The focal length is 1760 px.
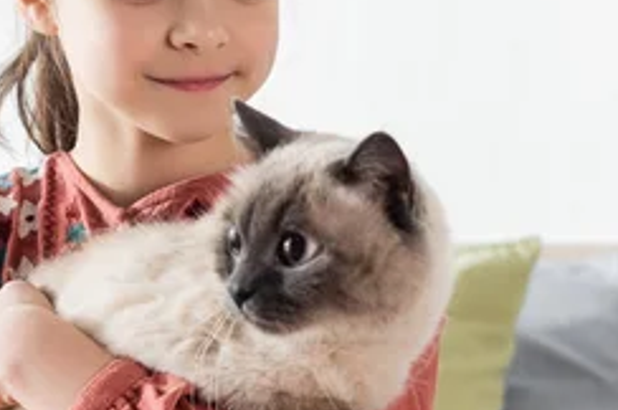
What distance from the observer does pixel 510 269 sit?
3.02 meters

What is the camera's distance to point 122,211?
145 centimetres

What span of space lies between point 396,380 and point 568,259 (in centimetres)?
210

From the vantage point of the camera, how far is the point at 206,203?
146cm

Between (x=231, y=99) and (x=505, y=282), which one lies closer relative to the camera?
(x=231, y=99)

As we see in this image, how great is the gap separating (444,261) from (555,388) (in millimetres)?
1757

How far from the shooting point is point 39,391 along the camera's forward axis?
1.24 meters

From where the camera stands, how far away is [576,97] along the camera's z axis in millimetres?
3409

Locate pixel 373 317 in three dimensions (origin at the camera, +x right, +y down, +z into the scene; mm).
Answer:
(46, 80, 1250)

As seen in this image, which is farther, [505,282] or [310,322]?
[505,282]

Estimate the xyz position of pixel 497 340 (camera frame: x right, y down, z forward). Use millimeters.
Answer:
(320, 230, 2991)

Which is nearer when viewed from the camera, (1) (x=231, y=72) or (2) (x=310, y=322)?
(2) (x=310, y=322)

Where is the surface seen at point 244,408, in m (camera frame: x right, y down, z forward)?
(-0.04, 0.14, 1.21)

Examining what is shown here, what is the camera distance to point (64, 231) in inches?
58.0

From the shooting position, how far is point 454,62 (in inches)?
137

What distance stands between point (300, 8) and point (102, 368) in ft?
7.84

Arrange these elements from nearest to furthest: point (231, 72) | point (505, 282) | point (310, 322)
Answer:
point (310, 322), point (231, 72), point (505, 282)

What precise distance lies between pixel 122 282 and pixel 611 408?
73.7 inches

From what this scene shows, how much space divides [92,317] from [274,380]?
16 cm

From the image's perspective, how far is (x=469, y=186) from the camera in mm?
3473

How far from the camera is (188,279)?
128cm

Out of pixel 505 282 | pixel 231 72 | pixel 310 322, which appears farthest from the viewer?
pixel 505 282

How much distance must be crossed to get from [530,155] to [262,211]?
7.37 ft
